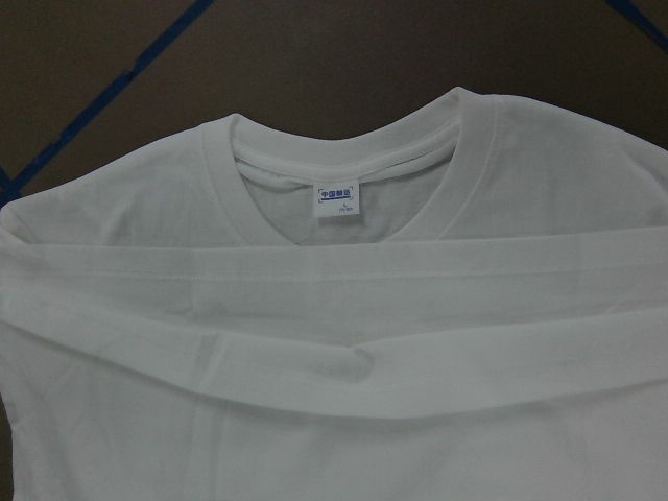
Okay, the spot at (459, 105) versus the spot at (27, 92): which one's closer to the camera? The nearer one is the spot at (459, 105).
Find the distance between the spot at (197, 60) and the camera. I'd say 33.7 cm.
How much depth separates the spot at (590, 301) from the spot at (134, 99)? About 5.5 cm further away.
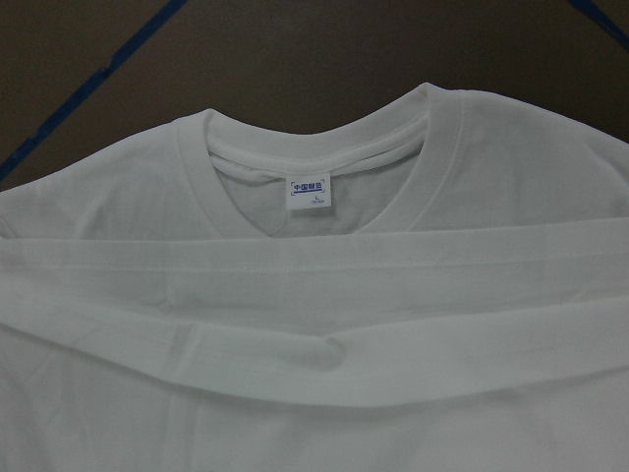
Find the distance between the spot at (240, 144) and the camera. I'd say 31.3 cm.
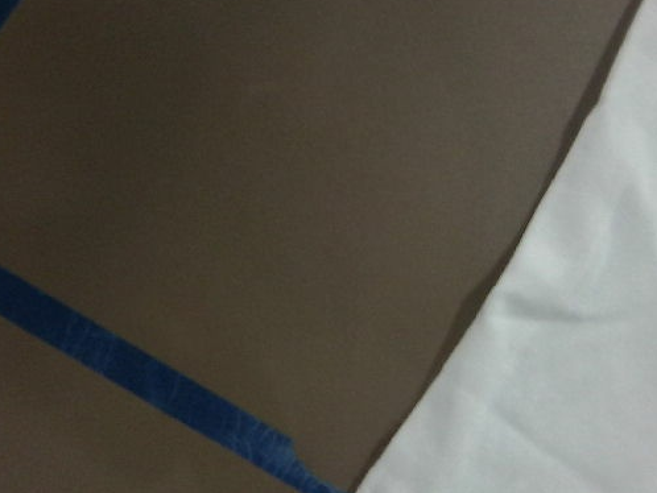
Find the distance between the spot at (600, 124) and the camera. I'd say 16.5 cm.
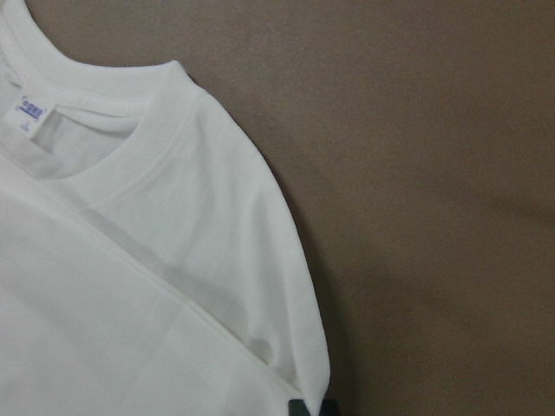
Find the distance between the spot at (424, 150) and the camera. I'd say 16.1 cm.
